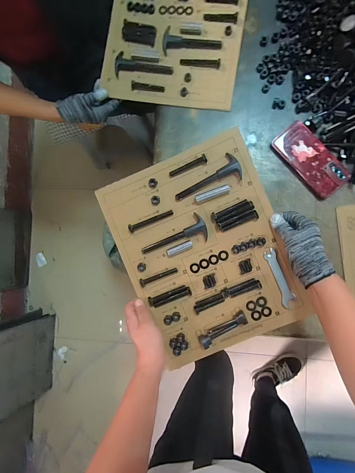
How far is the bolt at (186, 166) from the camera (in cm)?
48.9
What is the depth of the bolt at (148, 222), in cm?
49.8
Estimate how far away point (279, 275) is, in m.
0.47
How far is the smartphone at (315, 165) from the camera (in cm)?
53.9
